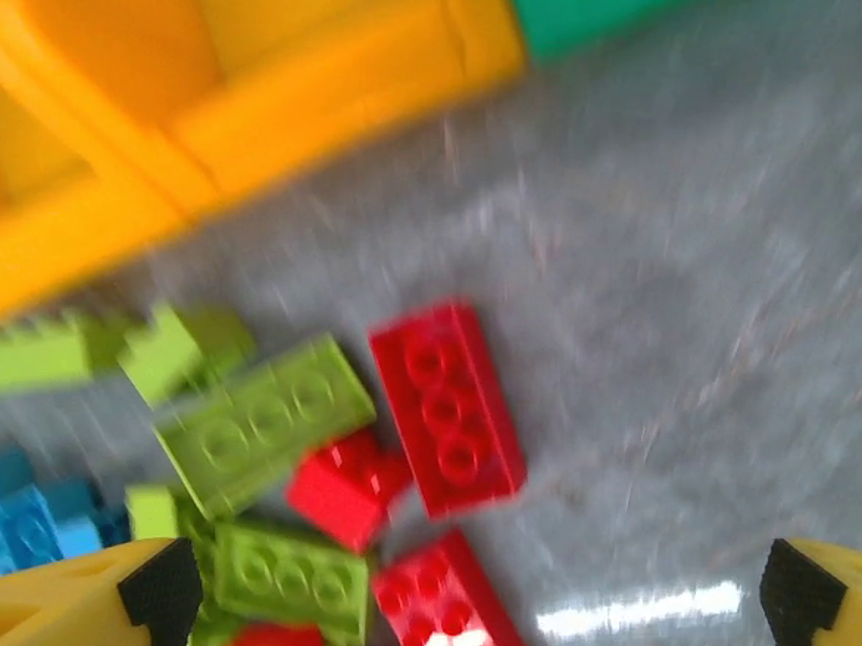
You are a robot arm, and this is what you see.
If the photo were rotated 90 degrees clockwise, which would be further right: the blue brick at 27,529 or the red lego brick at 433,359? The red lego brick
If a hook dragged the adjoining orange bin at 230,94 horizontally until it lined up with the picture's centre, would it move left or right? Right
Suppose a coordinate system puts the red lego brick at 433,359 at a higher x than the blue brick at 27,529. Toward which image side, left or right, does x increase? Right
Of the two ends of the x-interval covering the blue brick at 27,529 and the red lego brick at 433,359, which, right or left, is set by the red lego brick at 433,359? Right
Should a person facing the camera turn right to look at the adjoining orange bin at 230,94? Yes
